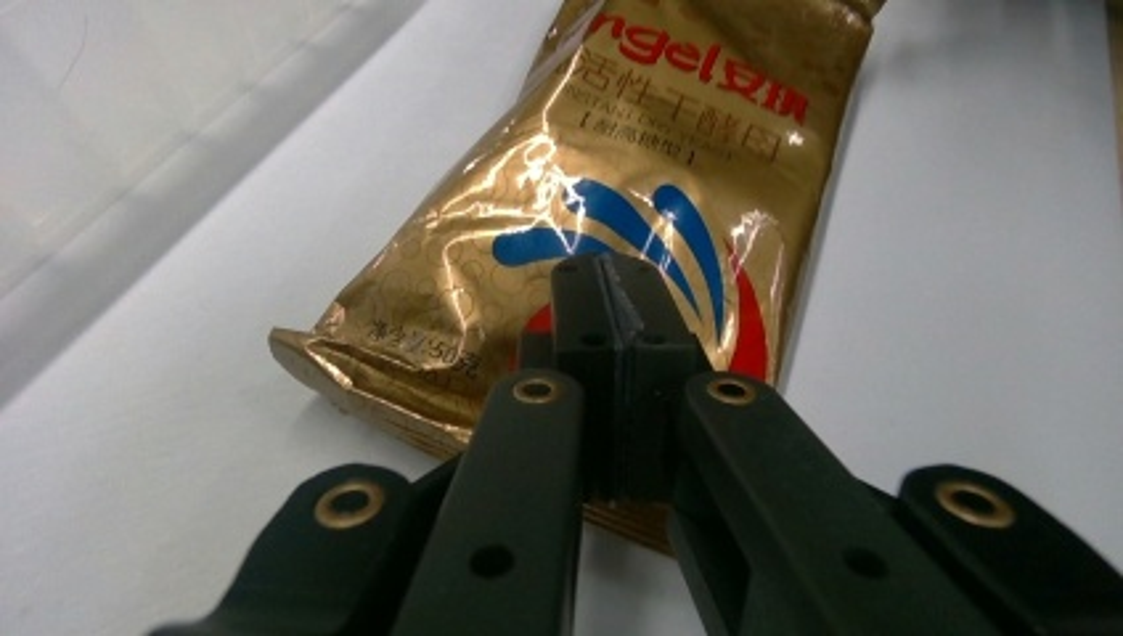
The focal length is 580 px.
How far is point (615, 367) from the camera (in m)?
0.076
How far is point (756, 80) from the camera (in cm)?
13.0
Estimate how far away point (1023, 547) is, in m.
0.052
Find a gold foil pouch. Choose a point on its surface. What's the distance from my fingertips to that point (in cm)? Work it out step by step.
Where the fingertips would meet: pixel (613, 328), depth ≈ 11.2 cm
Gold foil pouch: pixel (658, 152), depth ≈ 11.9 cm
Forward = object depth - fingertip depth = 11.9 - 11.2 = 0.7 cm
Right of the fingertips ≈ 1.0 cm
Down from the fingertips ≈ -3.6 cm
Distance = √(forward² + right² + down²) = √(0.7² + 1.0² + (-3.6)²) = 3.8 cm
